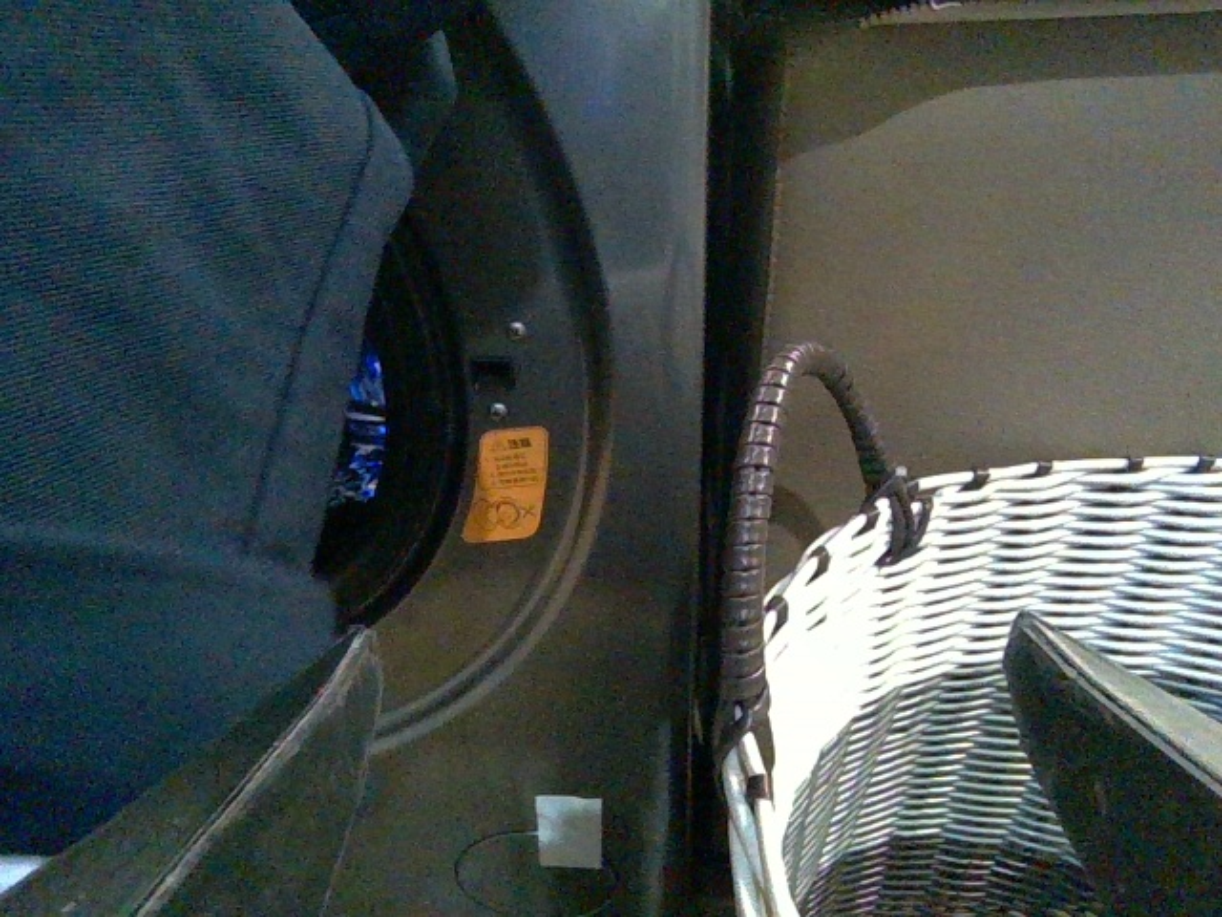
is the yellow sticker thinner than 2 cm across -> no
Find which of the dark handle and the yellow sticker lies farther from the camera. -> the yellow sticker
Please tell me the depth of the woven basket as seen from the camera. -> approximately 36.1 cm
